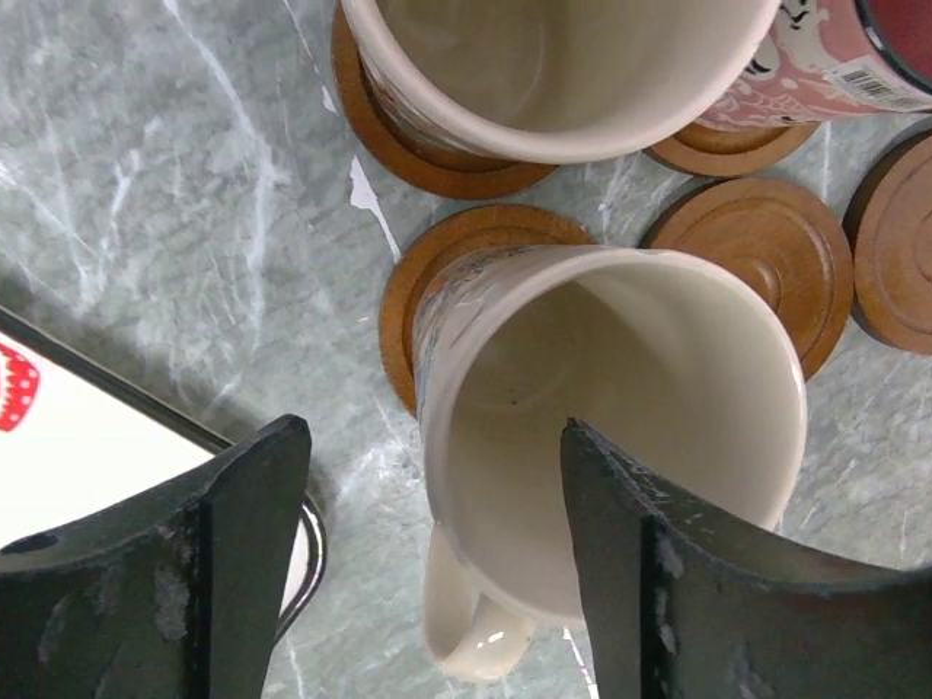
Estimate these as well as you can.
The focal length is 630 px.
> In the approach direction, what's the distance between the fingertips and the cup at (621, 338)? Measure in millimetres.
63 millimetres.
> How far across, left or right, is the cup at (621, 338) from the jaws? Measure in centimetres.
6.3 centimetres right.
